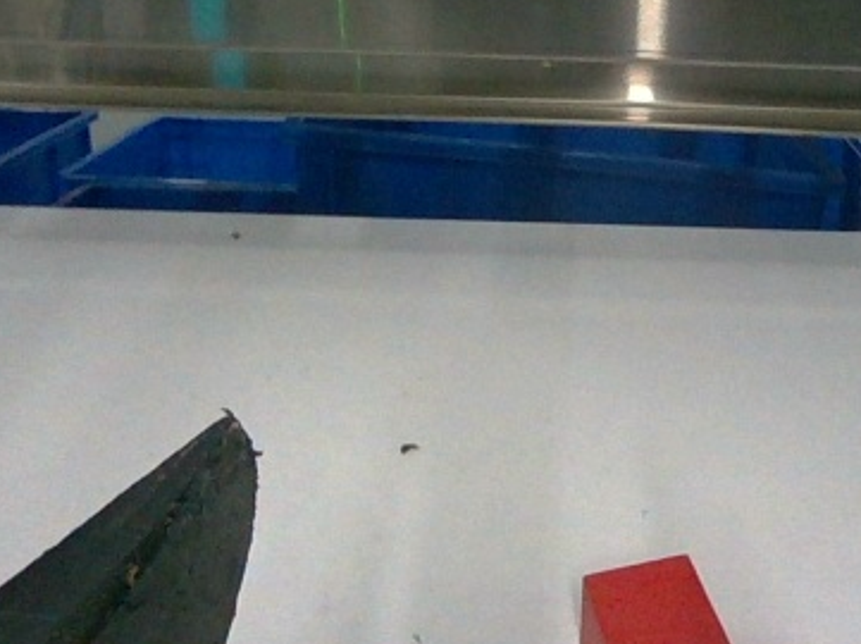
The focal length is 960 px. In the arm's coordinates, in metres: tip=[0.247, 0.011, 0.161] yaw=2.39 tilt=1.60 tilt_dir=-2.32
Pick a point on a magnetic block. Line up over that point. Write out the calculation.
Magnetic block: pixel (652, 642)
Spot straight below the gripper: below the image
Error right in the image ≈ 0.017 m
Error up in the image ≈ 0.106 m
Image right, in the arm's axes = (cos(yaw), sin(yaw)) = (cos(2.39), sin(2.39)) = (-0.731, 0.683)
Image up, in the arm's axes = (-sin(yaw), cos(yaw)) = (-0.683, -0.731)
Move = error right × image right + error up × image up = 0.017 × (-0.731, 0.683) + 0.106 × (-0.683, -0.731) = (-0.085, -0.066) m
New position = tip + move = (0.247, 0.011) + (-0.085, -0.066) = (0.162, -0.055) m
Length of the move = √((-0.085)² + (-0.066)²) = 0.108 m
Lined up before moving (within 0.02 m)? 0.108 ≥ 0.02, so no
